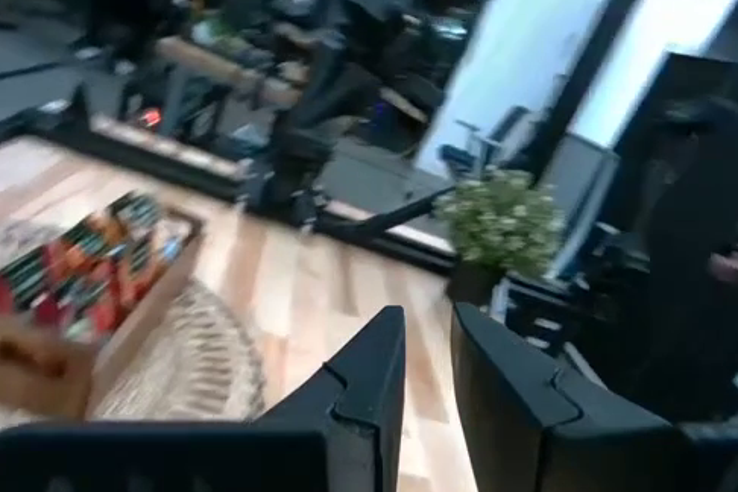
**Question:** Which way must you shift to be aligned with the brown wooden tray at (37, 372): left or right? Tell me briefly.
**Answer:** Looks like left.

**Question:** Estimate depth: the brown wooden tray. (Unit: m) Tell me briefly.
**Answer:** Close to 0.311 metres.

